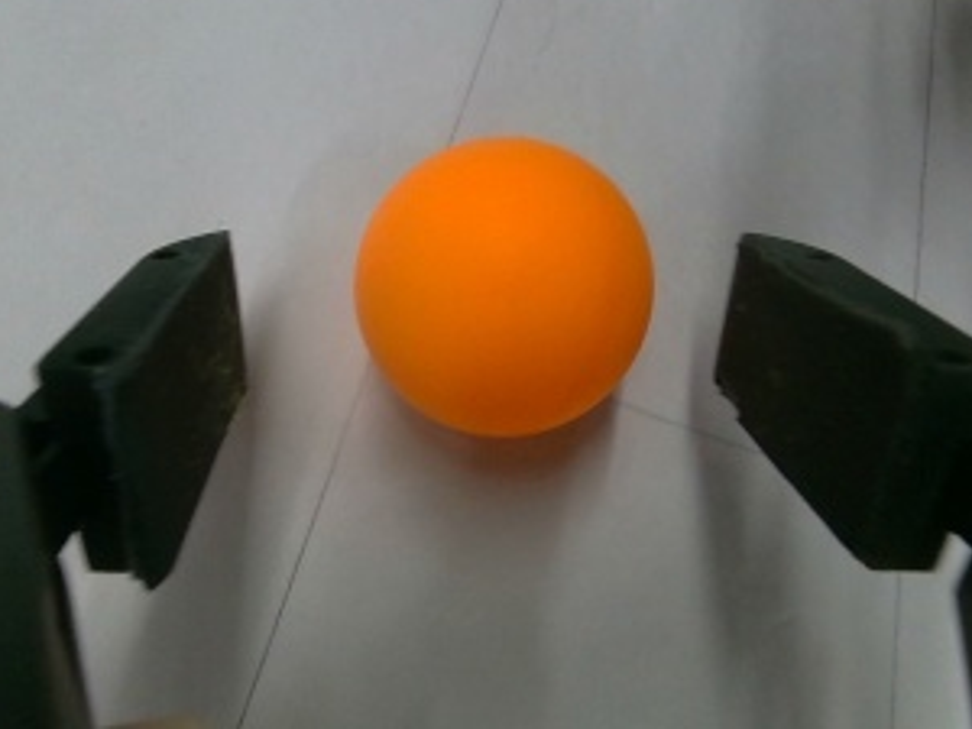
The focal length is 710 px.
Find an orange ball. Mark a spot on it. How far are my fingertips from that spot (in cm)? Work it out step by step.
Where the fingertips would meet: pixel (468, 310), depth ≈ 10.8 cm
Orange ball: pixel (507, 254), depth ≈ 7.9 cm
Forward = object depth - fingertip depth = 7.9 - 10.8 = -2.9 cm
Right of the fingertips ≈ 0.3 cm
Down from the fingertips ≈ -0.5 cm
Straight-line distance = √(forward² + right² + down²) = √((-2.9)² + 0.3² + (-0.5)²) = 3.0 cm
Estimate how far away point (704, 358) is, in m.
0.122
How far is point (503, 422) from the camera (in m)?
0.088
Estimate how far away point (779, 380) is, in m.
0.090
